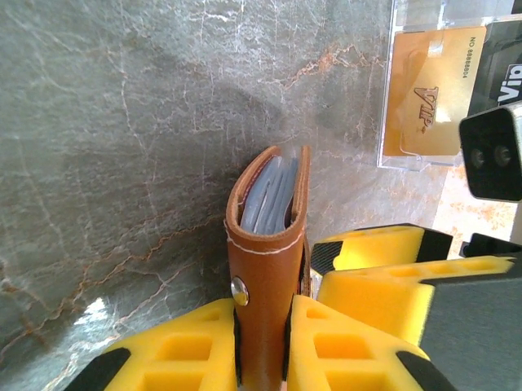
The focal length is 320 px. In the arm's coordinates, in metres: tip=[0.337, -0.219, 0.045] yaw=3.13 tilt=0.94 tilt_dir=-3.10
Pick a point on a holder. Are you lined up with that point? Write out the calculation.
Holder: pixel (268, 243)
Going straight down, the gripper lands at: (183, 273)
Error right in the picture ≈ -0.012 m (as if seen from straight overhead; perspective puts the point's pixel right of the landing spot)
Error up in the picture ≈ 0.035 m
Picture right, in the arm's axes = (cos(yaw), sin(yaw)) = (cos(3.13), sin(3.13)) = (-1.000, 0.012)
Picture up, in the arm's axes = (-sin(yaw), cos(yaw)) = (-0.012, -1.000)
Move = error right · picture right + error up · picture up = -0.012 · (-1.000, 0.012) + 0.035 · (-0.012, -1.000) = (0.012, -0.035) m
Goal = tip + move = (0.337, -0.219) + (0.012, -0.035) = (0.349, -0.254) m
Distance to move = √(0.012² + (-0.035)²) = 0.037 m
Lined up (within 0.02 m)? 0.037 ≥ 0.02, so no
